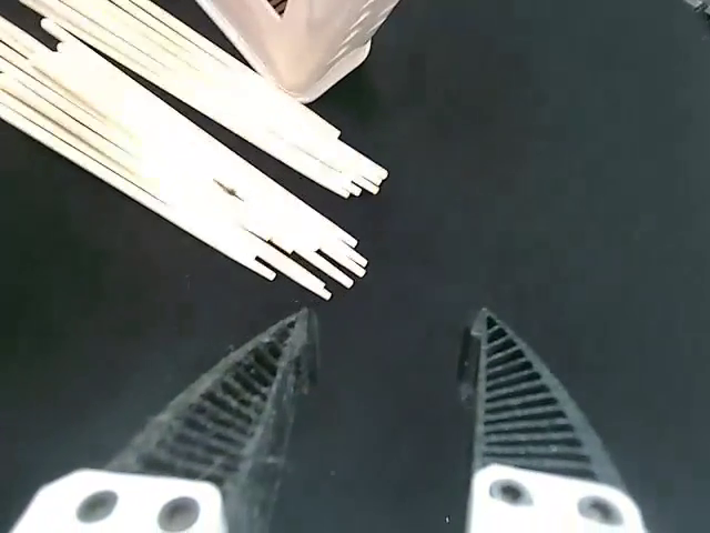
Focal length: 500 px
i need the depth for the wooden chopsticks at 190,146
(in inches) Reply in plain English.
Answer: From the viewpoint of this photo, the wooden chopsticks at 190,146 is 10.5 inches away.
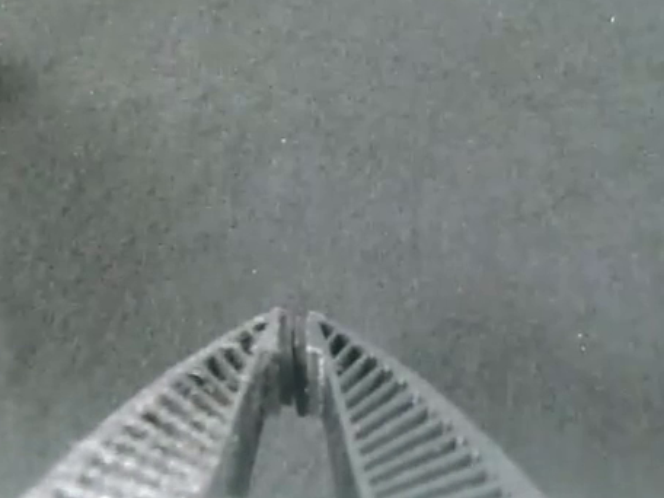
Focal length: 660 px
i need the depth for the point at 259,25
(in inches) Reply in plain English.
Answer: From the viewpoint of this photo, the point at 259,25 is 8.4 inches away.
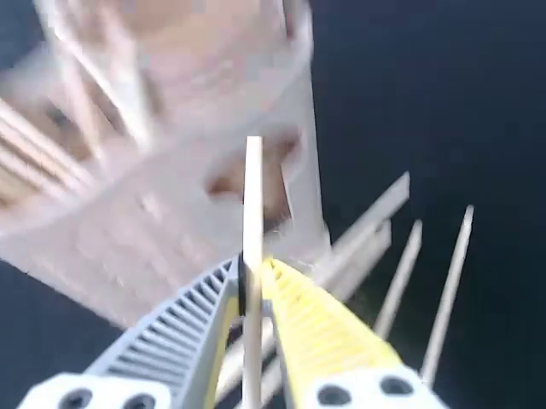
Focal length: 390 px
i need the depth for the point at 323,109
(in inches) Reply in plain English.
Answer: From the viewpoint of this photo, the point at 323,109 is 14.5 inches away.
